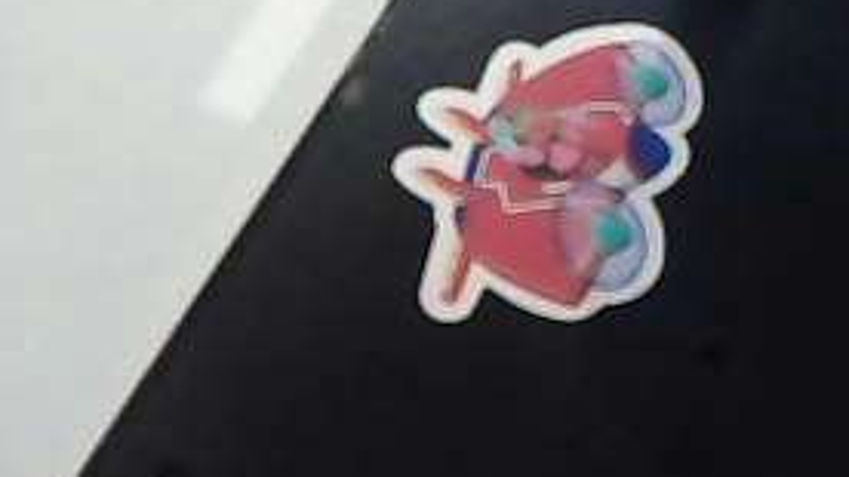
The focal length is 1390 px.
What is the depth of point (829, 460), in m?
0.160
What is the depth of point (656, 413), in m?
0.156
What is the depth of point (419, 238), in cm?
15.9
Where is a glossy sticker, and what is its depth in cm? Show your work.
Location: (555, 158)
Edge pixels: (398, 176), (681, 170)
Size in pixels = √((681 − 398)² + (176 − 170)²) = 283 px
Real size ≈ 3.6 cm
Depth = focal length × real size ÷ size in pixels = 1390 × 3.6 ÷ 283 = 17.7 cm
